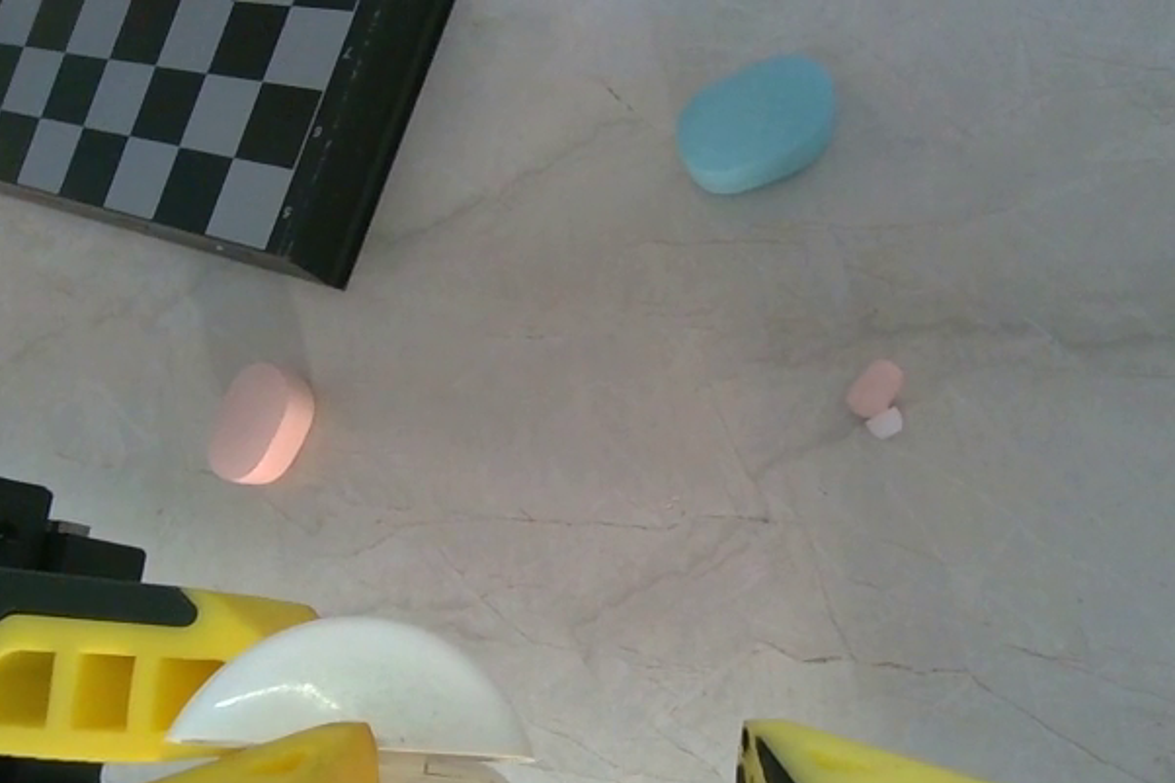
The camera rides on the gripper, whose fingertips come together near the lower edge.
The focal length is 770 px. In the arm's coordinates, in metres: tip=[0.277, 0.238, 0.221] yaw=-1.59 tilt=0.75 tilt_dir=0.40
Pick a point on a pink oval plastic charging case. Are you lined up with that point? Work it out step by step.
Pink oval plastic charging case: at (266, 411)
Where the gripper would land if it went straight down: (751, 675)
Offset right in the image ~ -0.211 m
Offset up in the image ~ 0.119 m
Image right, in the arm's axes = (cos(yaw), sin(yaw)) = (cos(-1.59), sin(-1.59)) = (-0.019, -1.000)
Image up, in the arm's axes = (-sin(yaw), cos(yaw)) = (1.000, -0.019)
Move = offset right * image right + offset up * image up = -0.211 * (-0.019, -1.000) + 0.119 * (1.000, -0.019) = (0.123, 0.209) m
Goal = tip + move = (0.277, 0.238) + (0.123, 0.209) = (0.400, 0.447) m
Length of the move = sqrt(0.123**2 + 0.209**2) = 0.243 m
Lined up (within 0.02 m)? 0.243 >= 0.02, so no
